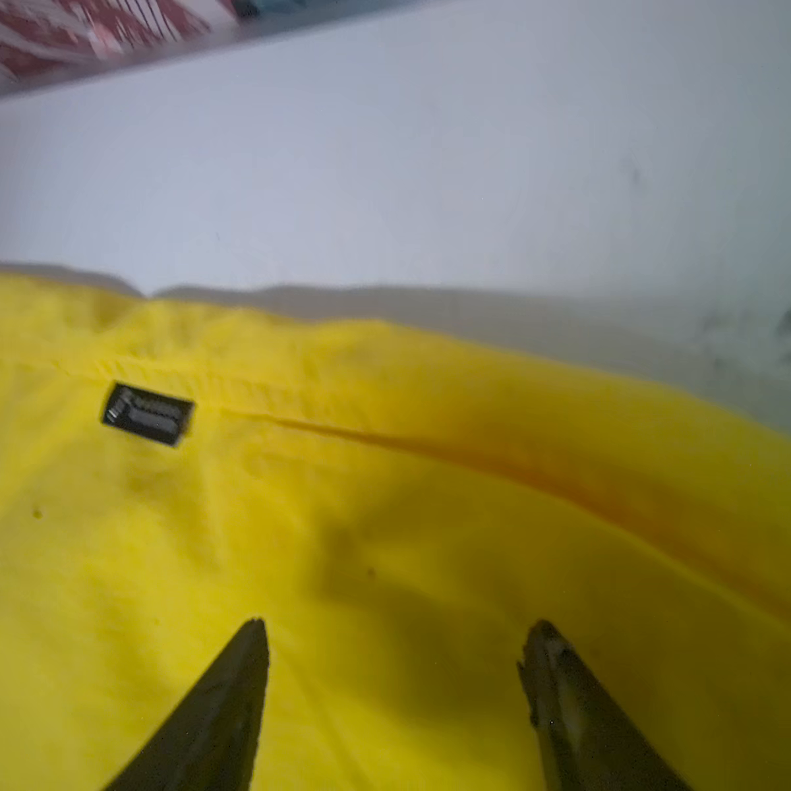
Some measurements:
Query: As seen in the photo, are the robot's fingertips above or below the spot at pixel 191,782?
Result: above
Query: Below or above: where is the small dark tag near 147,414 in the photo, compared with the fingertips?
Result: above
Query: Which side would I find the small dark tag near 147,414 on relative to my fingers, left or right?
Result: left
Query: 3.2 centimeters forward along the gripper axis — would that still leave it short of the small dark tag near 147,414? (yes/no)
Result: yes
